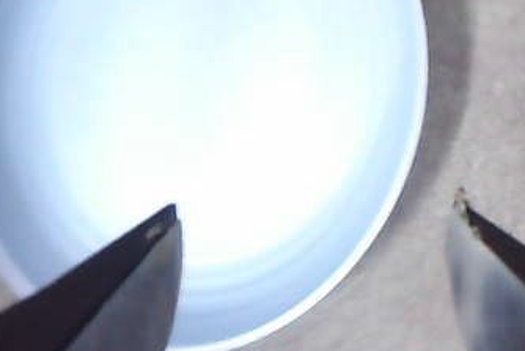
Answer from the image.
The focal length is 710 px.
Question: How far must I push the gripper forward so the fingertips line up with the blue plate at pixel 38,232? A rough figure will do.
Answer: 6 inches

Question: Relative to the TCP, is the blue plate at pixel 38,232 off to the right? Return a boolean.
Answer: false

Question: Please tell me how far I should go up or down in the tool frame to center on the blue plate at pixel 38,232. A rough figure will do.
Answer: down 4 inches

